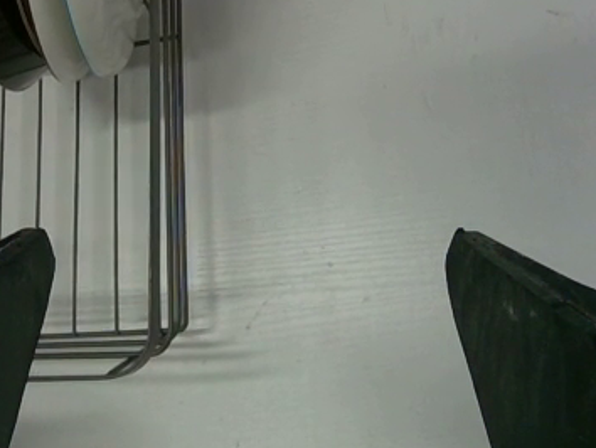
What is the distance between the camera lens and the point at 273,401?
408 millimetres

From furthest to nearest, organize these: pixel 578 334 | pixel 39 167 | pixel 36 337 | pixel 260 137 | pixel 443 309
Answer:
pixel 39 167 > pixel 260 137 > pixel 443 309 > pixel 36 337 > pixel 578 334

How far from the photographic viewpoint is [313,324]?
40.7cm

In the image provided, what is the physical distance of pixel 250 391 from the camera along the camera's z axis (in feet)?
1.351

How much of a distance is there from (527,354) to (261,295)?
1.027ft

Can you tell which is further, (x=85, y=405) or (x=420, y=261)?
(x=85, y=405)

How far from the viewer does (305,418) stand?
0.403 metres

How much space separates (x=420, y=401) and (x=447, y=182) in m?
0.125

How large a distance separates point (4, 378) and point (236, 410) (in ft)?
0.994

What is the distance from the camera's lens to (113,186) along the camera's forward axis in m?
0.444

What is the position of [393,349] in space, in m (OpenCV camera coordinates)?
(0.054, 0.071, 0.396)

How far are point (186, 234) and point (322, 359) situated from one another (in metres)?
0.116

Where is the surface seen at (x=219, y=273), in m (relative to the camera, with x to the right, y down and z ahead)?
(-0.050, 0.031, 0.424)

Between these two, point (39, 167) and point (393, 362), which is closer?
point (393, 362)

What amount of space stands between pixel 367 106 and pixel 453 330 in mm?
142

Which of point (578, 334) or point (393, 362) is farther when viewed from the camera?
point (393, 362)

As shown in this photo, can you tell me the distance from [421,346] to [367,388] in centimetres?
3.9

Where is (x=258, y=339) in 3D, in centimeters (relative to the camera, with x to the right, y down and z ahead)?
(-2.5, 7.0, 41.4)

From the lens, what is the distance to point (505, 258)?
123mm

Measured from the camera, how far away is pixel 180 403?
1.380 feet

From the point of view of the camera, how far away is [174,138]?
43.8cm

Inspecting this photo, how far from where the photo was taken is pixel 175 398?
42.2 cm

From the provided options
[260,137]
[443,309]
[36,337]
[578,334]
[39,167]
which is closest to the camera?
[578,334]
